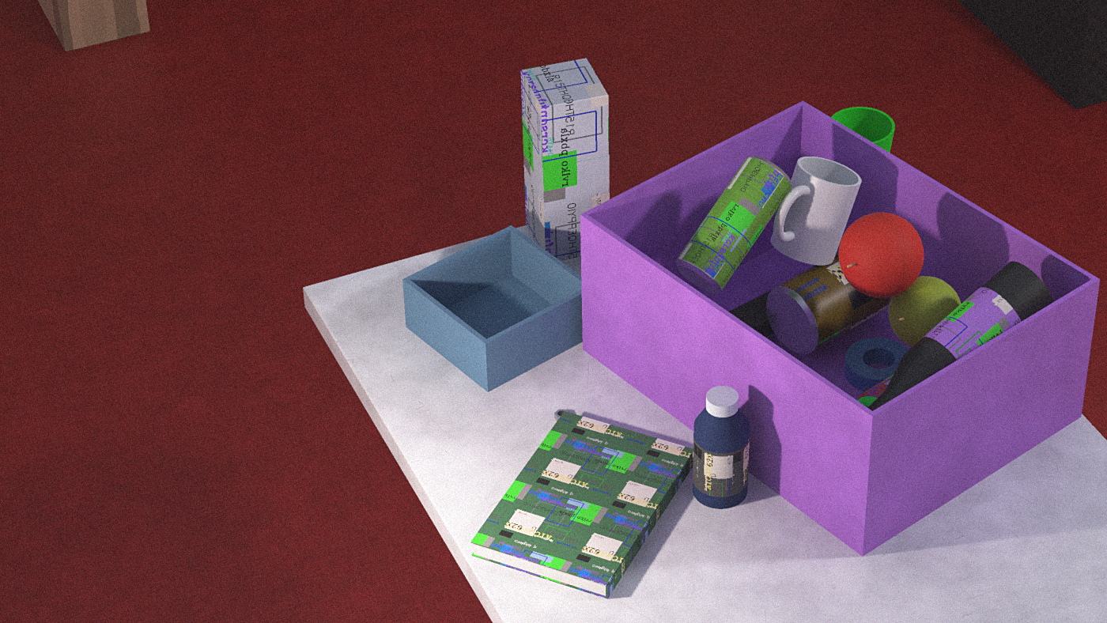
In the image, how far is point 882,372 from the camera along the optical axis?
257.1 cm

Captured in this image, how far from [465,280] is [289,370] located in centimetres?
108.0

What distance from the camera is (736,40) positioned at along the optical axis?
4388mm

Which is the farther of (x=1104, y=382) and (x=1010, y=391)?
(x=1104, y=382)

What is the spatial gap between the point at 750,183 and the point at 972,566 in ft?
1.42

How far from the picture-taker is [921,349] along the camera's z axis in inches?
94.71

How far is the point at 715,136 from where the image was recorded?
4.17m

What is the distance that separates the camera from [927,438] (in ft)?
7.79

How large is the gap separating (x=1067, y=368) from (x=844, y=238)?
24.4 cm

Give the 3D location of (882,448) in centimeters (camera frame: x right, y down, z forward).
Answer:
(29.5, 12.3, 233.1)

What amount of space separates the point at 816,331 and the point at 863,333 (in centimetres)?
9.3

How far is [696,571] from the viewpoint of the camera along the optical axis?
7.837 ft

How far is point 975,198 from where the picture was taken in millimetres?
4020

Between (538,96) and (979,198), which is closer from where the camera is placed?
(538,96)

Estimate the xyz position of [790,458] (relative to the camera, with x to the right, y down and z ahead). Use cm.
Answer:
(22.0, 13.7, 242.5)

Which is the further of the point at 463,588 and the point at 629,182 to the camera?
the point at 629,182

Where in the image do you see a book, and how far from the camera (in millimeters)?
[583, 504], 2436 millimeters

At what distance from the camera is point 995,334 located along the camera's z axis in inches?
94.93
